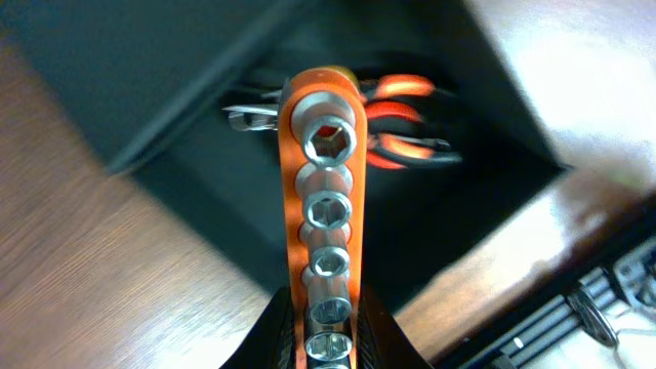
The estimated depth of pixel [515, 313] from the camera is 340 millimeters.
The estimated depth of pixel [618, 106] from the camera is 293 millimeters.
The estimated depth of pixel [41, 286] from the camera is 259 millimeters.
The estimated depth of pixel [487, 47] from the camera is 185 millimeters.
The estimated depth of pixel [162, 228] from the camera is 261 millimeters.
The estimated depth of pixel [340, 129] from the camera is 61 millimeters.
